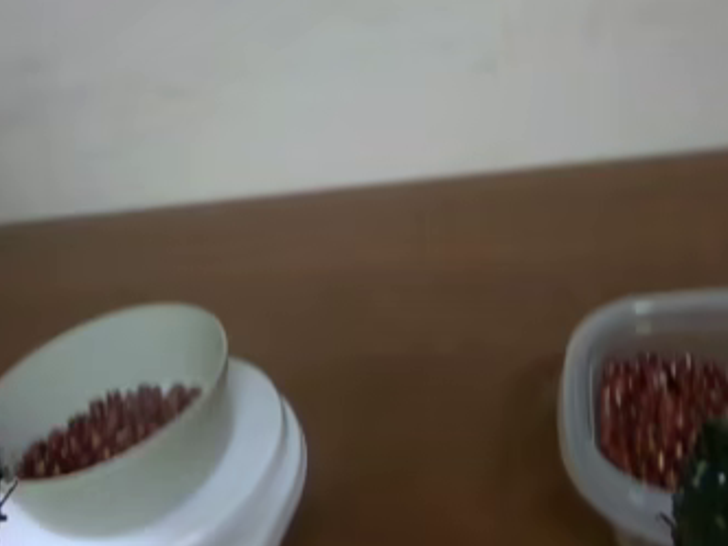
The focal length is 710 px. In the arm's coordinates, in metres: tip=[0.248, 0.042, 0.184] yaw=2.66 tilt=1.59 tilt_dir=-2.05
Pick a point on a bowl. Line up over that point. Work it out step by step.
Bowl: pixel (152, 343)
Going straight down, the gripper lands: below the picture
Error right in the picture ≈ -0.141 m
Error up in the picture ≈ 0.239 m
Picture right, in the arm's axes = (cos(yaw), sin(yaw)) = (cos(2.66), sin(2.66)) = (-0.886, 0.463)
Picture up, in the arm's axes = (-sin(yaw), cos(yaw)) = (-0.463, -0.886)
Move = error right × picture right + error up × picture up = -0.141 × (-0.886, 0.463) + 0.239 × (-0.463, -0.886) = (0.014, -0.277) m
Target = tip + move = (0.248, 0.042) + (0.014, -0.277) = (0.262, -0.235) m
Distance to move = √(0.014² + (-0.277)²) = 0.277 m
Lined up already (within 0.02 m)? 0.277 ≥ 0.02, so no
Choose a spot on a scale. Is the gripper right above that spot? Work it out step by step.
Scale: pixel (211, 540)
Going straight down, the gripper lands: below the picture
Error right in the picture ≈ -0.100 m
Error up in the picture ≈ 0.139 m
Picture right, in the arm's axes = (cos(yaw), sin(yaw)) = (cos(2.66), sin(2.66)) = (-0.886, 0.463)
Picture up, in the arm's axes = (-sin(yaw), cos(yaw)) = (-0.463, -0.886)
Move = error right × picture right + error up × picture up = -0.100 × (-0.886, 0.463) + 0.139 × (-0.463, -0.886) = (0.024, -0.169) m
Target = tip + move = (0.248, 0.042) + (0.024, -0.169) = (0.272, -0.127) m
Distance to move = √(0.024² + (-0.169)²) = 0.171 m
Lined up (within 0.02 m)? 0.171 ≥ 0.02, so no
